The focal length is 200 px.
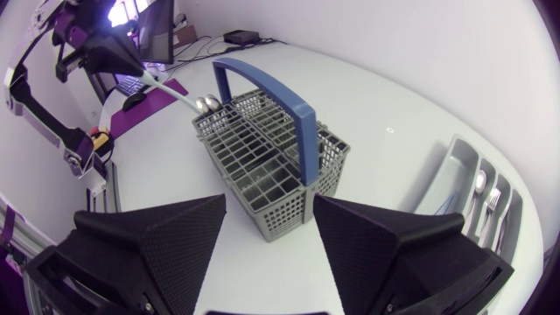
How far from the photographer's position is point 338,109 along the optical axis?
1.610 feet

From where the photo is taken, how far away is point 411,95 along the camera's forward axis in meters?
0.511

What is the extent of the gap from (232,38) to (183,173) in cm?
94.4

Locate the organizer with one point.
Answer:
(455, 171)

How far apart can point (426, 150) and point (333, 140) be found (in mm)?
296

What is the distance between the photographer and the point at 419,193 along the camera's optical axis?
0.962ft

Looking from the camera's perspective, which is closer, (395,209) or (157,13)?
(395,209)

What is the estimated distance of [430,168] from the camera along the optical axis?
12.78 inches

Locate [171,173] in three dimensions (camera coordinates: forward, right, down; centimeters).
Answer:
(40.4, -22.4, 5.9)

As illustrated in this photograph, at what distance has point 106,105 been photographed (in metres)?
0.799

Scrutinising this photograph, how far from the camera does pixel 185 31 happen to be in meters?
1.802

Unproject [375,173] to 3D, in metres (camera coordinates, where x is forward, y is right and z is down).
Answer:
(0.343, 0.199, 0.050)

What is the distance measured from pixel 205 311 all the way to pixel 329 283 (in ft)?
0.616

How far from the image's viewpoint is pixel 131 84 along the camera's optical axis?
2.845 ft

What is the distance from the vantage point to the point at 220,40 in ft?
3.886

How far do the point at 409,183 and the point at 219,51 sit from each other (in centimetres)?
107.0

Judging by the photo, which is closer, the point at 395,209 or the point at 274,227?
the point at 274,227

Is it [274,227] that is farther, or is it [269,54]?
[269,54]
